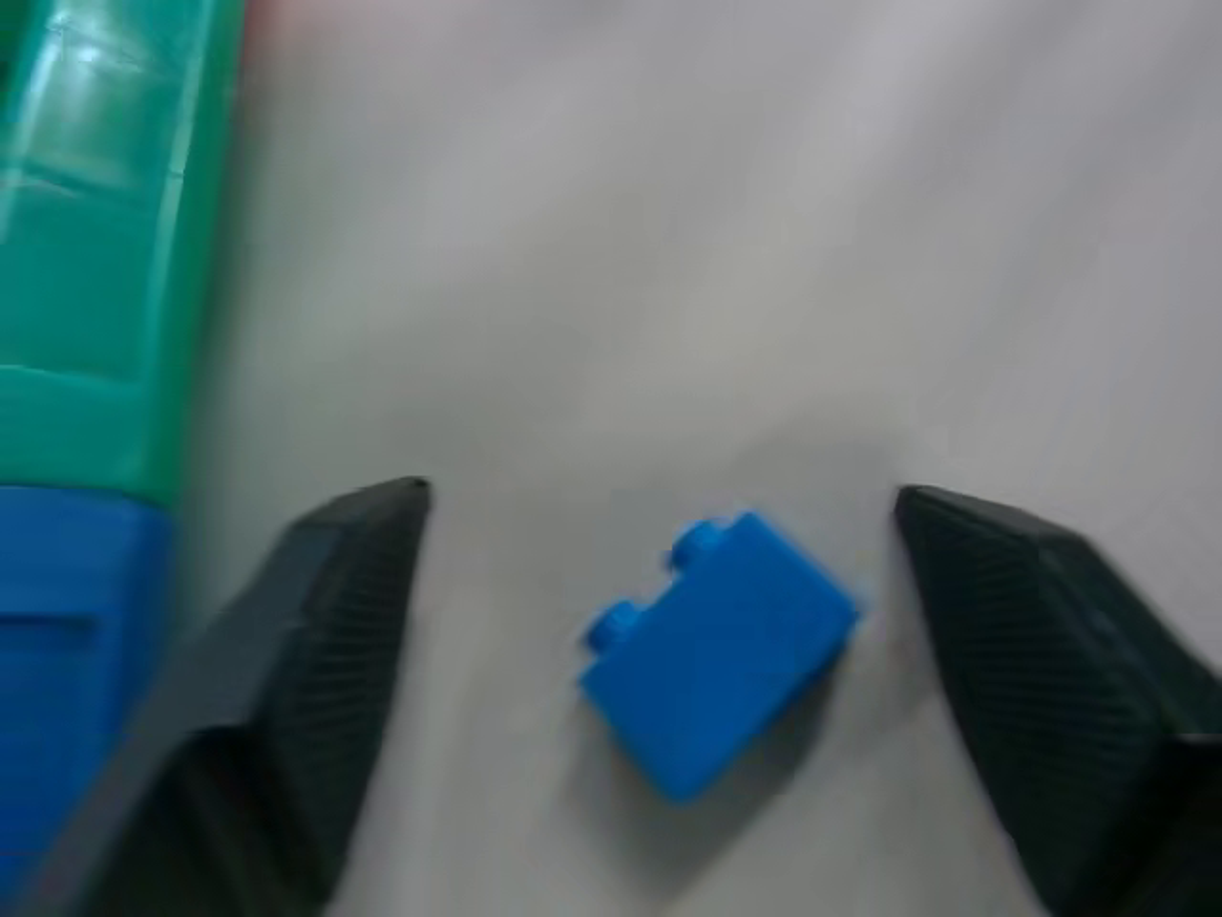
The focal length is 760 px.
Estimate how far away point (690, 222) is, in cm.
13.3
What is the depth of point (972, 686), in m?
0.08
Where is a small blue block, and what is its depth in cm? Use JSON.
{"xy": [694, 669], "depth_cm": 9.3}
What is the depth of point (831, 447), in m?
0.12
